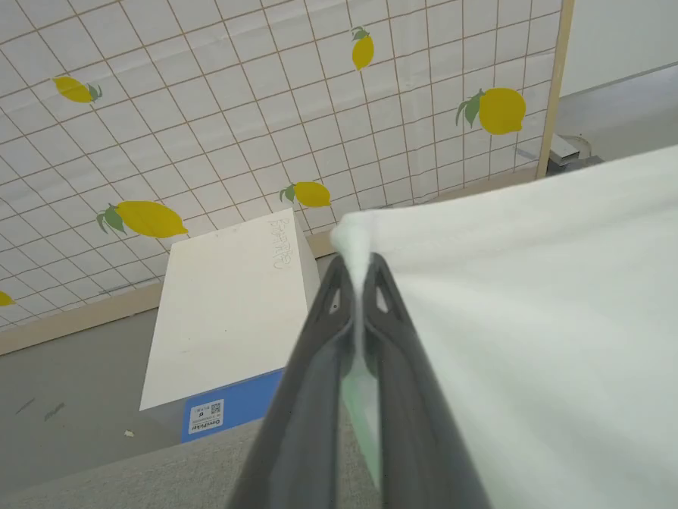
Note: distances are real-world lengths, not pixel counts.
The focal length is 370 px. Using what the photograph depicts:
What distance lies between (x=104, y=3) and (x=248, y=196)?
0.306 m

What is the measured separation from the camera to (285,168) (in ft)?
1.937

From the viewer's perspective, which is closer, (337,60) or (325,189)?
(337,60)

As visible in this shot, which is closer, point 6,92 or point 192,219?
point 6,92

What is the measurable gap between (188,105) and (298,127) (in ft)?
0.502

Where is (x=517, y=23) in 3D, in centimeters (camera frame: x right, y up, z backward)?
(24.8, 32.2, -49.8)

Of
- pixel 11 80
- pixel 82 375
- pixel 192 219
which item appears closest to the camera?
pixel 11 80

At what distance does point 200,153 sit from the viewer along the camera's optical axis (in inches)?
21.43

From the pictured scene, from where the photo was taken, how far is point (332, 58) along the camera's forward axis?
0.487 m

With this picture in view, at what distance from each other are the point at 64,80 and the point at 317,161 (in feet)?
1.127

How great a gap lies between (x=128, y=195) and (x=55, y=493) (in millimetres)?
458

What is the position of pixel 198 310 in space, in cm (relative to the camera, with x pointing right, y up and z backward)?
(-20.4, -8.1, -54.2)

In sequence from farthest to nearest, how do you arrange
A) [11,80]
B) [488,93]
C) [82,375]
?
[82,375] → [488,93] → [11,80]

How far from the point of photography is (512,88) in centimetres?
56.5

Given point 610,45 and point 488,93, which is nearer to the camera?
point 488,93

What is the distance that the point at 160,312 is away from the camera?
1.830ft

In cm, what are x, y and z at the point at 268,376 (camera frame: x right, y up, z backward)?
(-8.5, -14.6, -45.1)

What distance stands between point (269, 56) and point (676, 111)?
0.910m

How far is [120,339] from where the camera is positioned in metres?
0.739

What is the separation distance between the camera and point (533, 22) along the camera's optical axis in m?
0.501

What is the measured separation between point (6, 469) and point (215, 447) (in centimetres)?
69.1

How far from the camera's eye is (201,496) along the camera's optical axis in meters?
0.179

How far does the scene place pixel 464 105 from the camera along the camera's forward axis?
572mm
